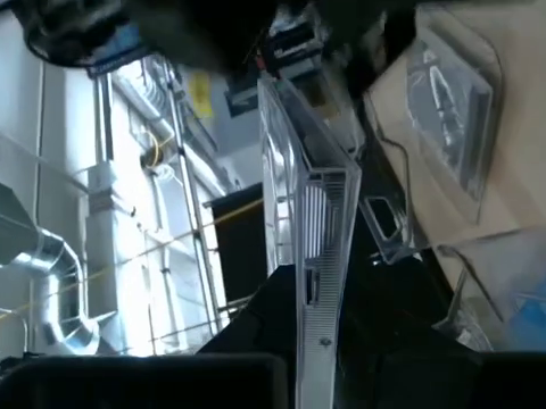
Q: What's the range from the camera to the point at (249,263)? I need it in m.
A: 2.25 meters
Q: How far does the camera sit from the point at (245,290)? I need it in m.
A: 2.21 meters
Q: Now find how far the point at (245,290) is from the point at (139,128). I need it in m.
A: 3.19 meters
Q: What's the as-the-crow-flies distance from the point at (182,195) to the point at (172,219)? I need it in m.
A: 0.38 meters
